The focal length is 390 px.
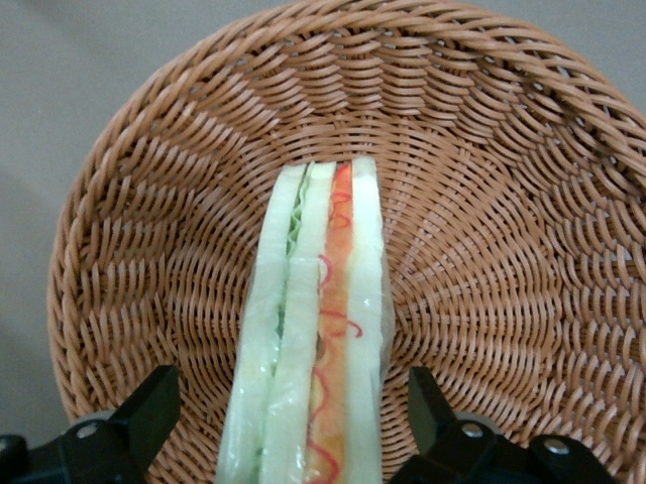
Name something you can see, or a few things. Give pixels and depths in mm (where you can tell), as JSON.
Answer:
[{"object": "round reddish-brown woven wicker basket", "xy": [485, 203], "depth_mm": 201}, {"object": "triangular clear-wrapped sandwich", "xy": [319, 334]}]

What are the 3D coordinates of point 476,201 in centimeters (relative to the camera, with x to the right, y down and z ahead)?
(7.8, -2.4, 20.0)

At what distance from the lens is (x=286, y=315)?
13.6 centimetres

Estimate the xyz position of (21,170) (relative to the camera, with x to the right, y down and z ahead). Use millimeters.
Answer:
(-180, -45, 230)

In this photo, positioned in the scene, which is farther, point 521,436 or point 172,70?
point 521,436

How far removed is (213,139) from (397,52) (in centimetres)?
9.5

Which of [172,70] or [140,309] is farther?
[140,309]

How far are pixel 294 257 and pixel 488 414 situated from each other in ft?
0.496

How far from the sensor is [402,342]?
0.713ft

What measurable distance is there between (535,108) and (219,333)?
0.192 meters

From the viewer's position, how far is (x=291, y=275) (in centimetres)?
14.5

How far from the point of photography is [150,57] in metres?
0.216

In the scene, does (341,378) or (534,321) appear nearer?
(341,378)

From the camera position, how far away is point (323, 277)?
0.143 m

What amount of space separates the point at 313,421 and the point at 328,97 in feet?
0.484

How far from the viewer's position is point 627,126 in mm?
153

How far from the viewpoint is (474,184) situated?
20.0 cm

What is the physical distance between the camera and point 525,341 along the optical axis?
0.677 ft
